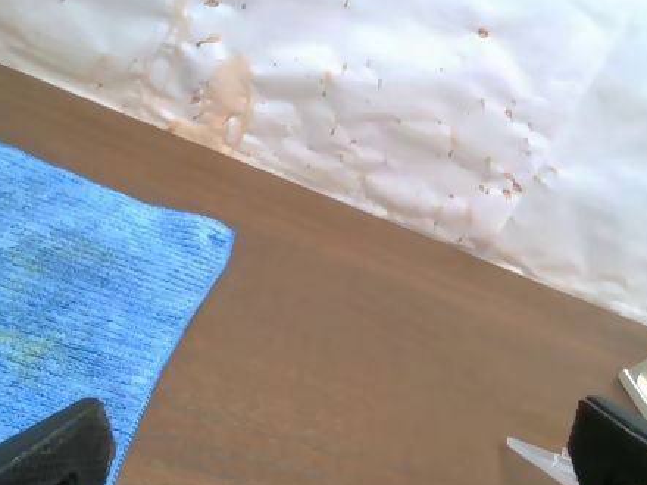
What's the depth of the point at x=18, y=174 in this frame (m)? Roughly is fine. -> ~0.39 m.
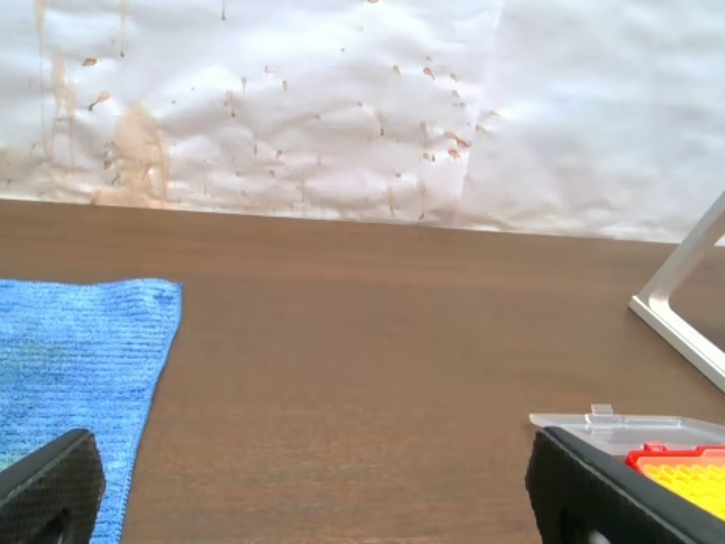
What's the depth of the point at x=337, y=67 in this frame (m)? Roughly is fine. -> ~0.55 m.
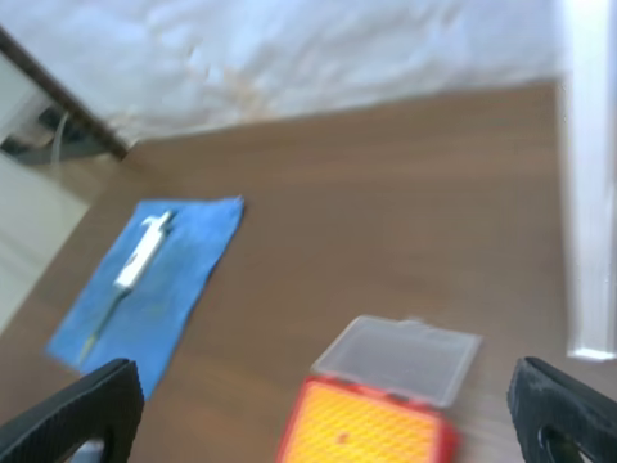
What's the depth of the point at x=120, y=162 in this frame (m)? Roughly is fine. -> ~1.11 m.
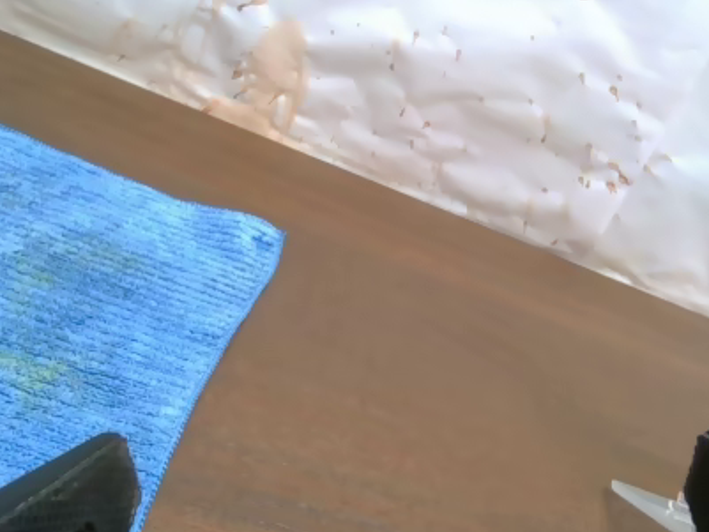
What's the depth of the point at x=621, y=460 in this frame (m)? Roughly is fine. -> ~0.38 m.
